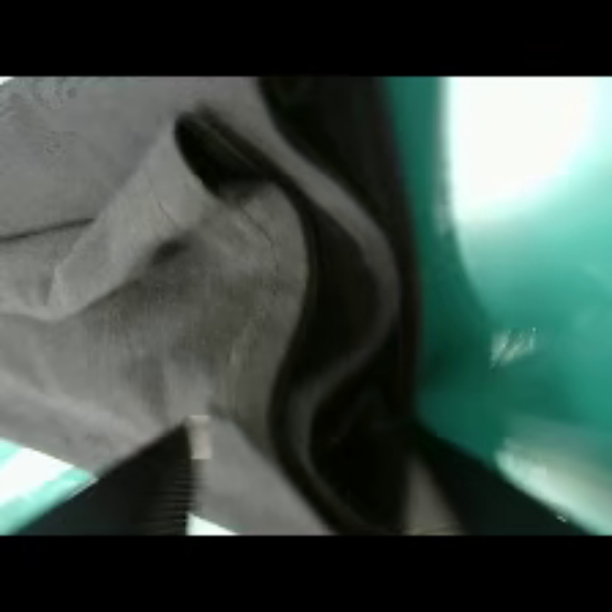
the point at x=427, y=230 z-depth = 13 centimeters
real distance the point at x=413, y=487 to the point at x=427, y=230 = 6 centimeters
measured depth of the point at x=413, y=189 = 13 centimeters
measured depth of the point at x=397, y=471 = 15 centimeters
